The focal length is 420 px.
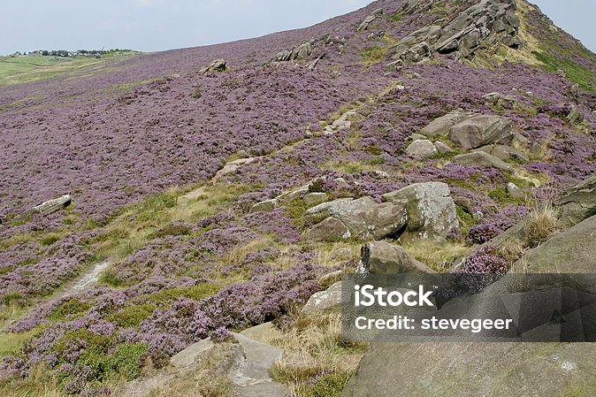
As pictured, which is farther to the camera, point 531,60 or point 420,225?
point 531,60

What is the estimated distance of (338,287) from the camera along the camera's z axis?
36.5 ft

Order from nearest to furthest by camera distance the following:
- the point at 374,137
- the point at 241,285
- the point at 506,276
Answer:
the point at 506,276 < the point at 241,285 < the point at 374,137

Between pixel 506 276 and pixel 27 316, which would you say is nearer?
pixel 506 276

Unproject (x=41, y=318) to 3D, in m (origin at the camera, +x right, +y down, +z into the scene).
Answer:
(-8.56, 4.01, 13.09)

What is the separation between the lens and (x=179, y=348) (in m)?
10.4

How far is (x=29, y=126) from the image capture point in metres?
45.7

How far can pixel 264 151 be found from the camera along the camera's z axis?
29787mm

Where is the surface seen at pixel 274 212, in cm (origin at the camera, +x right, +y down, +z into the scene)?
(-113, 66, 1919)

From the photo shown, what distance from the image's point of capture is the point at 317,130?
33.6 metres

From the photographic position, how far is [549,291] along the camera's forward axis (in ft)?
20.3

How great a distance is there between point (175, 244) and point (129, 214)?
634 centimetres

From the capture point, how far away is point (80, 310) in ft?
44.1

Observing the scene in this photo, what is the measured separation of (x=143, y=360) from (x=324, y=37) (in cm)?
6368

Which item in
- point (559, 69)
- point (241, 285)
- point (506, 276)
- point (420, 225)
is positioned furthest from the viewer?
point (559, 69)

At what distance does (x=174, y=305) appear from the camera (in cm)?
1243

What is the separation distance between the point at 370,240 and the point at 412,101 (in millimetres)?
26738

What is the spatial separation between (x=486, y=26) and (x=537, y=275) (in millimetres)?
61859

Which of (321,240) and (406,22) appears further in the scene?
(406,22)

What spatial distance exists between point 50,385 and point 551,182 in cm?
2456

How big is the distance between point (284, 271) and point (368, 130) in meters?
21.5

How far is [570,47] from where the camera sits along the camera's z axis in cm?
6747

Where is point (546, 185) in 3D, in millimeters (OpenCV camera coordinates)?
(12389, -643, 22803)
